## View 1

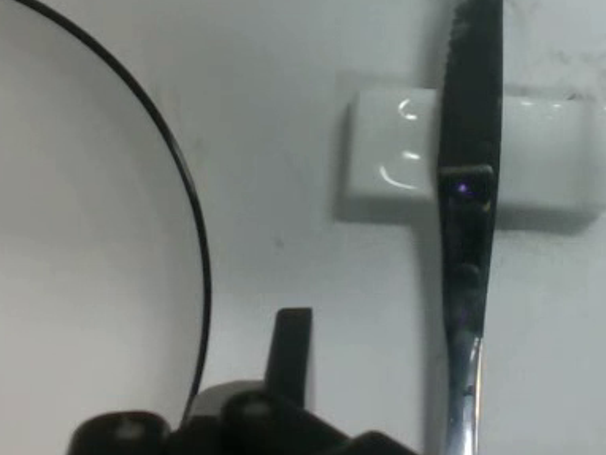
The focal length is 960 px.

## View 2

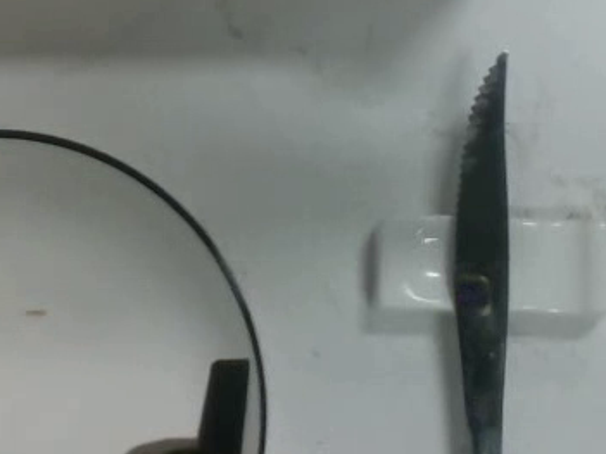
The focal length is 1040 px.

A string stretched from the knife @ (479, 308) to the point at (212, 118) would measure 10.8 cm.
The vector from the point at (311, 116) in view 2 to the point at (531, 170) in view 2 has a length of 7.3 cm.
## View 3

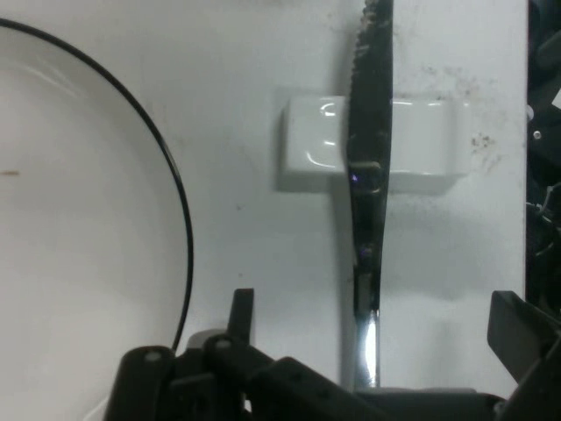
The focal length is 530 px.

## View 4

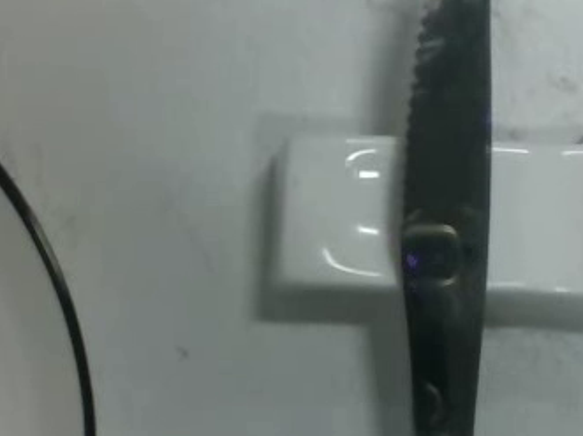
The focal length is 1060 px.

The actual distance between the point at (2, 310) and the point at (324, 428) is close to 6.9 cm.
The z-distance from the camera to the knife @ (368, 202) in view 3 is 19.8 cm.
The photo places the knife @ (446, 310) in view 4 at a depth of 19.8 cm.
